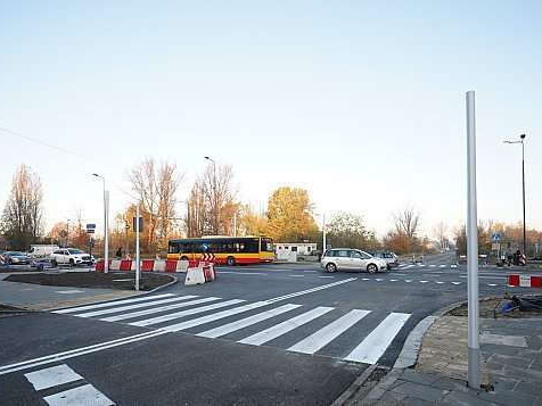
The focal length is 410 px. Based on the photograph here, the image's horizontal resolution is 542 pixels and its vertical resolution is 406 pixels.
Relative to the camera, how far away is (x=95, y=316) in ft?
35.1

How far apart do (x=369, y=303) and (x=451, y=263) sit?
1431 inches

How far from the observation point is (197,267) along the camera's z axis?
1940 cm

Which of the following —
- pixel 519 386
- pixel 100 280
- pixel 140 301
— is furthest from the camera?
pixel 100 280

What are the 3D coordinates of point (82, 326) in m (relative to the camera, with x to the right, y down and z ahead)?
(-4.19, 2.77, 9.28)

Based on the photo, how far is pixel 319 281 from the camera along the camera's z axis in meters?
20.1

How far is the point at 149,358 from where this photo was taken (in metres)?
6.57

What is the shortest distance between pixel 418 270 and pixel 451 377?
25946mm

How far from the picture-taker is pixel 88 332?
8640mm

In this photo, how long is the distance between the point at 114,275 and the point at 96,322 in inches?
551

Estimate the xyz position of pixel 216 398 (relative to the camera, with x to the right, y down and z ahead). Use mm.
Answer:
(-624, 2282, 4761)

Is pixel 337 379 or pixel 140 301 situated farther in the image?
pixel 140 301

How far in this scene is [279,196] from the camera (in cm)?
6877

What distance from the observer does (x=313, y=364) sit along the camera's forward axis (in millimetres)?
6094

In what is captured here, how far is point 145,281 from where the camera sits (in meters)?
19.4

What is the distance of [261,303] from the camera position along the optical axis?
12.8 meters

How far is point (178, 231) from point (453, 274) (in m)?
42.2

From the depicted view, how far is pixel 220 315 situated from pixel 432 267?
26918 millimetres

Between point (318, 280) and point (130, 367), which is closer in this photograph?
point (130, 367)

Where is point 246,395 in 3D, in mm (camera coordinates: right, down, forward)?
(-287, 2300, 4864)

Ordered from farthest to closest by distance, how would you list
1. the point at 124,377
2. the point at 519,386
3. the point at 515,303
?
the point at 515,303, the point at 124,377, the point at 519,386

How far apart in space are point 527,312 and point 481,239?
58.3m
